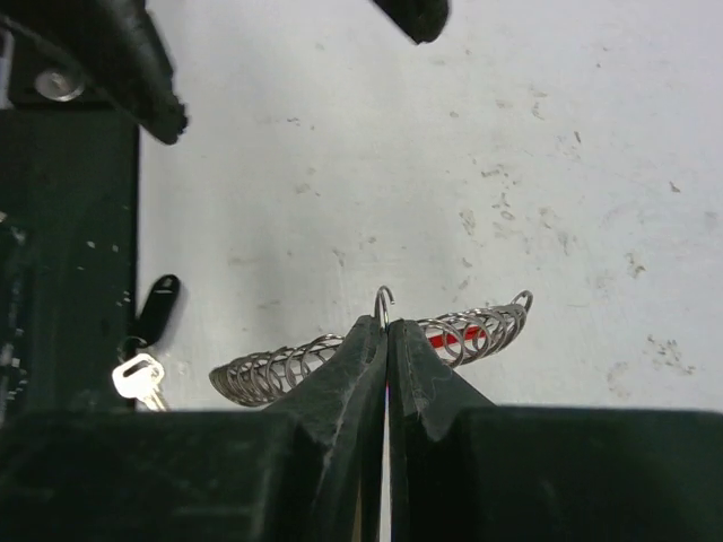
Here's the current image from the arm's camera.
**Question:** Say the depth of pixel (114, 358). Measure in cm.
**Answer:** The depth is 29.5 cm.

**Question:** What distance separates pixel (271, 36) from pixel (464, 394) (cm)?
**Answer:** Around 40.5 cm.

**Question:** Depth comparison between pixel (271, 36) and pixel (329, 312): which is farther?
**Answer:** Pixel (271, 36) is farther.

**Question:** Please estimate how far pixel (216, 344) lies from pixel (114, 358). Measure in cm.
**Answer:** About 5.7 cm.

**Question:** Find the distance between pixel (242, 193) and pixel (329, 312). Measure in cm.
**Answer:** 10.6 cm or so.

